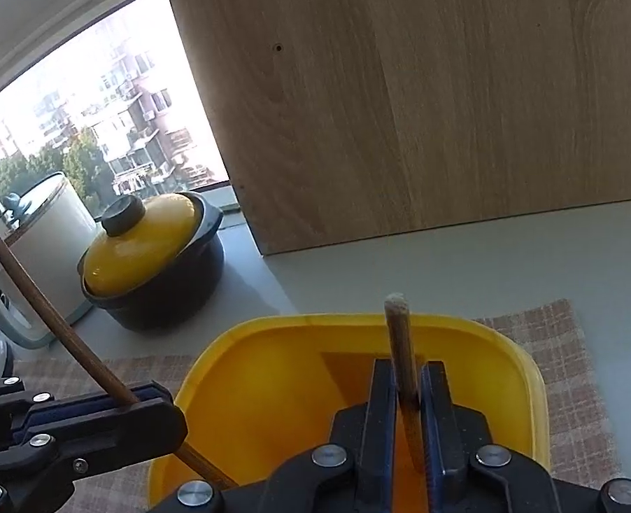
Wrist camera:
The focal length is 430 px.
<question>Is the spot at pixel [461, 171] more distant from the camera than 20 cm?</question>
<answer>Yes</answer>
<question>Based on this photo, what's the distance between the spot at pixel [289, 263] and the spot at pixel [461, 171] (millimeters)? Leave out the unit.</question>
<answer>196</answer>
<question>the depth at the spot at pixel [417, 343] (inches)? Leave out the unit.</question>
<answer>6.7</answer>
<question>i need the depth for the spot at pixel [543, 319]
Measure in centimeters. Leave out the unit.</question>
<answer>29.3</answer>
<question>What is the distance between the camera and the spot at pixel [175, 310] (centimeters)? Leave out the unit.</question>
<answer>41.6</answer>
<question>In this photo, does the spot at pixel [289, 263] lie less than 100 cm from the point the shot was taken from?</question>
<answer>Yes</answer>
